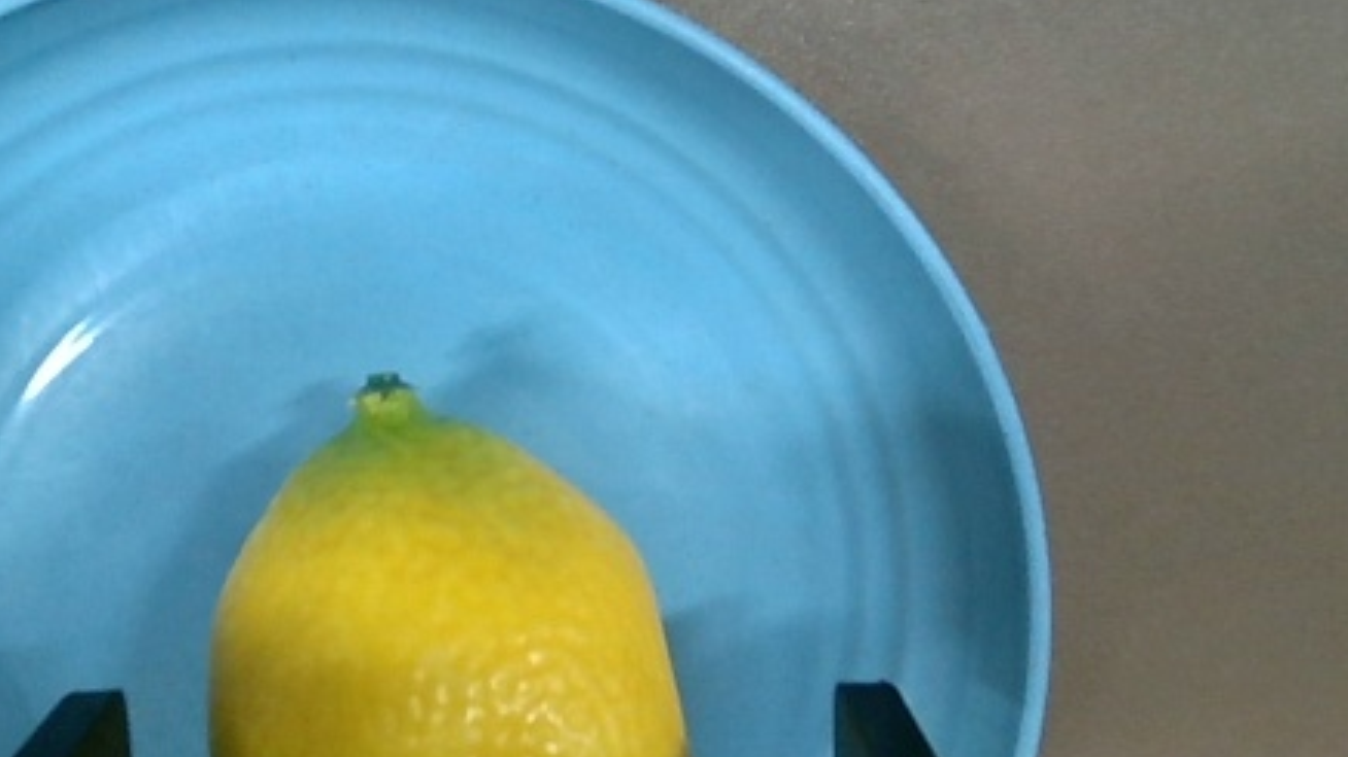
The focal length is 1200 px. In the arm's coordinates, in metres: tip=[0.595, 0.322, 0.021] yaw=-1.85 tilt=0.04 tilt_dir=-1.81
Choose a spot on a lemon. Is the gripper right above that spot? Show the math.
Lemon: at (449, 727)
Going straight down, the gripper lands at: (485, 702)
Offset right in the picture ≈ -0.003 m
Offset up in the picture ≈ 0.017 m (as if seen from straight overhead; perspective puts the point's pixel below the landing spot)
Picture right, in the arm's axes = (cos(yaw), sin(yaw)) = (cos(-1.85), sin(-1.85)) = (-0.276, -0.961)
Picture up, in the arm's axes = (-sin(yaw), cos(yaw)) = (0.961, -0.276)
Move = offset right × picture right + offset up × picture up = -0.003 × (-0.276, -0.961) + 0.017 × (0.961, -0.276) = (0.017, -0.002) m
New position = tip + move = (0.595, 0.322) + (0.017, -0.002) = (0.612, 0.320) m
Length of the move = √(0.017² + (-0.002)²) = 0.017 m
Lined up (within 0.02 m)? 0.017 < 0.02, so yes
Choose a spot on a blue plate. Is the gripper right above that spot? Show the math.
Blue plate: at (187, 264)
Going straight down, the gripper lands at: (485, 702)
Offset right in the picture ≈ -0.039 m
Offset up in the picture ≈ 0.061 m
Picture right, in the arm's axes = (cos(yaw), sin(yaw)) = (cos(-1.85), sin(-1.85)) = (-0.276, -0.961)
Picture up, in the arm's axes = (-sin(yaw), cos(yaw)) = (0.961, -0.276)
Move = offset right × picture right + offset up × picture up = -0.039 × (-0.276, -0.961) + 0.061 × (0.961, -0.276) = (0.069, 0.021) m
New position = tip + move = (0.595, 0.322) + (0.069, 0.021) = (0.664, 0.343) m
Length of the move = √(0.069² + 0.021²) = 0.072 m
Lined up (within 0.02 m)? 0.072 ≥ 0.02, so no
